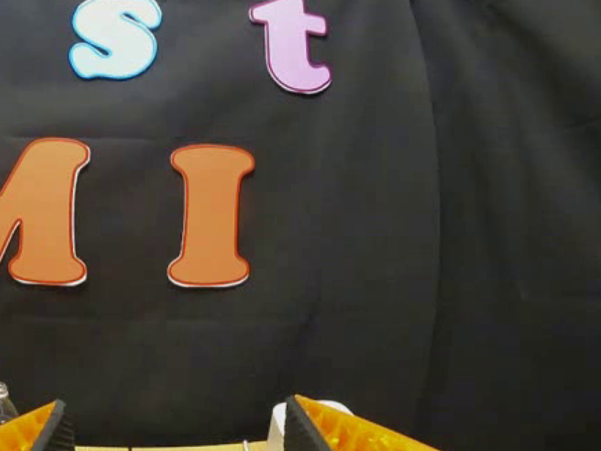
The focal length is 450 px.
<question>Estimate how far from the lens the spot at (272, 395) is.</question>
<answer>31.6 inches</answer>
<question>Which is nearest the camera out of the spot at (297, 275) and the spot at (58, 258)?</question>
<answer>The spot at (58, 258)</answer>
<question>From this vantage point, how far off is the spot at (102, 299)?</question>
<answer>28.0 inches</answer>
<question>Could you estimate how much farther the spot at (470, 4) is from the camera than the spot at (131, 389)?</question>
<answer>5.0 inches</answer>
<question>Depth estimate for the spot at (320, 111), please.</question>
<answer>33.6 inches</answer>
